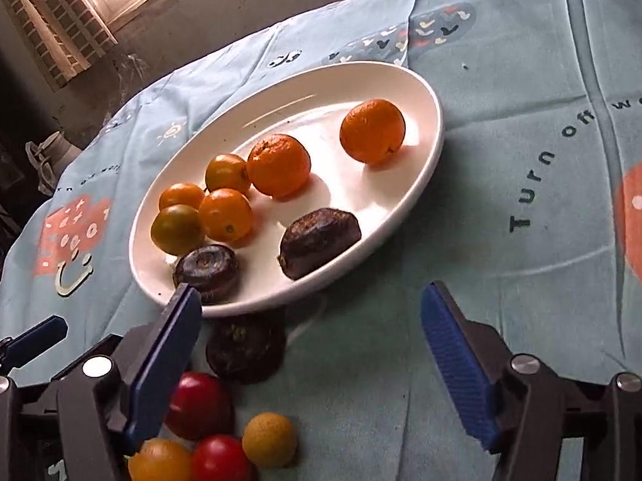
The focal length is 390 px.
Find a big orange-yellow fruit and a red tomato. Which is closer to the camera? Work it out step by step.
Big orange-yellow fruit: at (373, 129), depth ≈ 23.9 cm
Red tomato: at (201, 401), depth ≈ 16.3 cm
Comparison: 16.3 < 23.9
Answer: red tomato
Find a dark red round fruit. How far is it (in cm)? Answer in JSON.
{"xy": [223, 470], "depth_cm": 13.7}
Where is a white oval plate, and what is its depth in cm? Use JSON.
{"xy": [306, 107], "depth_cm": 35.1}
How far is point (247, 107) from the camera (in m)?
0.377
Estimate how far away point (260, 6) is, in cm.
102.2
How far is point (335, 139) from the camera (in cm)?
30.2
